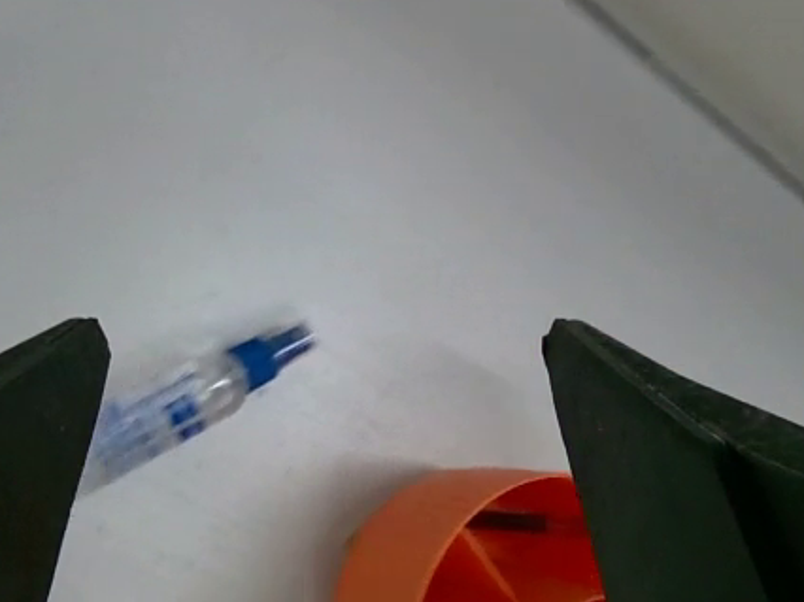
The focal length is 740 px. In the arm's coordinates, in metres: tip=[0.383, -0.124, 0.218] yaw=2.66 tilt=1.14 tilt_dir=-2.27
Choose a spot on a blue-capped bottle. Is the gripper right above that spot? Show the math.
Blue-capped bottle: pixel (142, 423)
Where the gripper would land: (147, 374)
Offset right in the image ≈ -0.001 m
Offset up in the image ≈ -0.022 m
Image right, in the arm's axes = (cos(yaw), sin(yaw)) = (cos(2.66), sin(2.66)) = (-0.886, 0.463)
Image up, in the arm's axes = (-sin(yaw), cos(yaw)) = (-0.463, -0.886)
Move = offset right × image right + offset up × image up = -0.001 × (-0.886, 0.463) + (-0.022) × (-0.463, -0.886) = (0.011, 0.019) m
Target = tip + move = (0.383, -0.124) + (0.011, 0.019) = (0.394, -0.105) m
Length of the move = √(0.011² + 0.019²) = 0.022 m
Lined up (within 0.02 m)? 0.022 ≥ 0.02, so no
